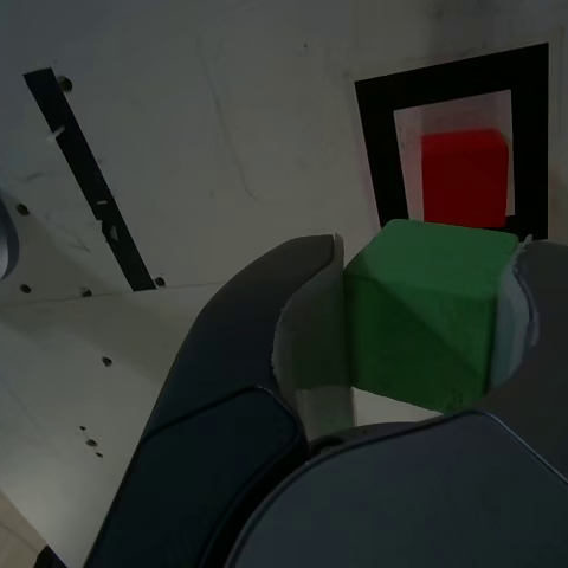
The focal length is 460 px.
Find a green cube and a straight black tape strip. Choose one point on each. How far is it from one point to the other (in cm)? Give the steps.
Green cube: at (439, 367), depth ≈ 10.9 cm
Straight black tape strip: at (43, 82), depth ≈ 26.9 cm
Offset in the image plane ≈ 24.3 cm
Depth offset = 26.9 - 10.9 = 16.0 cm
Distance = √(offset in the image plane² + depth offset²) = √(24.3² + 16.0²) = 29.1 cm
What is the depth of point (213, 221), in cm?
30.0
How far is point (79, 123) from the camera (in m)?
0.278
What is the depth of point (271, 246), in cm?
30.3
